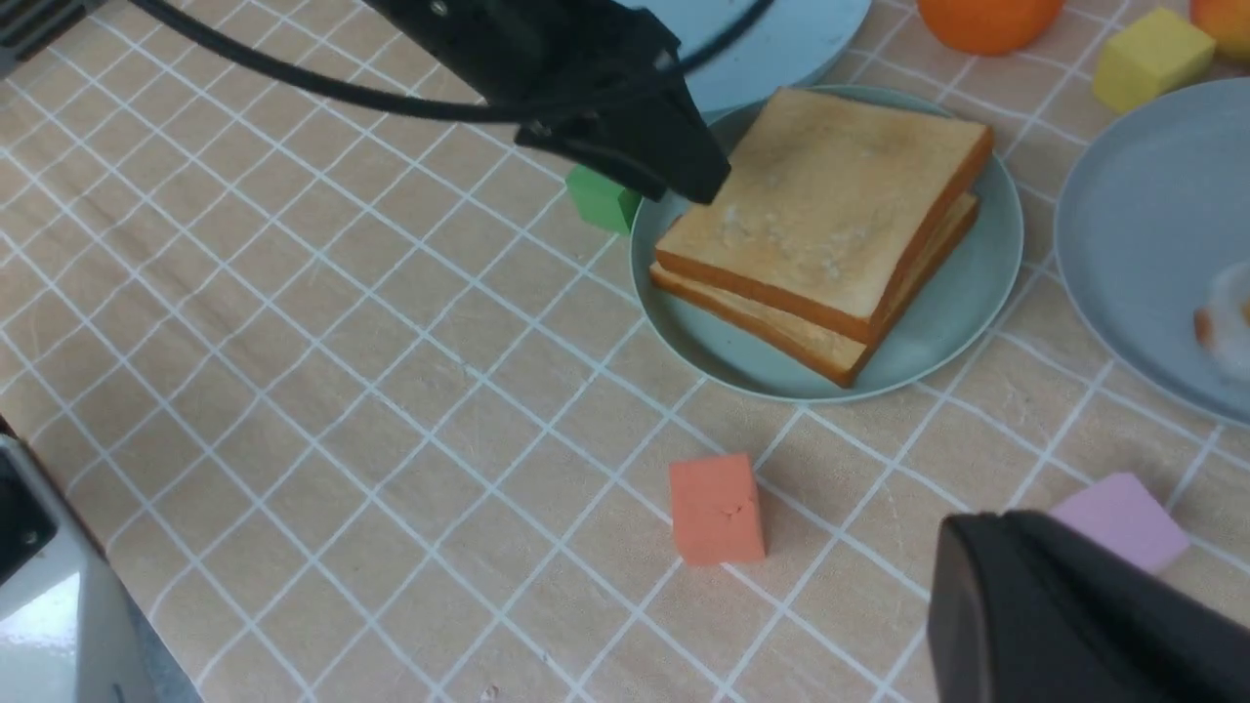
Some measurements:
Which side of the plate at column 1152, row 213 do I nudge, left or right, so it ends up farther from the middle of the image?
Left.
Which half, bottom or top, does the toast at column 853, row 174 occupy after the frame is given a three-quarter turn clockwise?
Top.
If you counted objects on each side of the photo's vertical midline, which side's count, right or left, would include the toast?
Right.
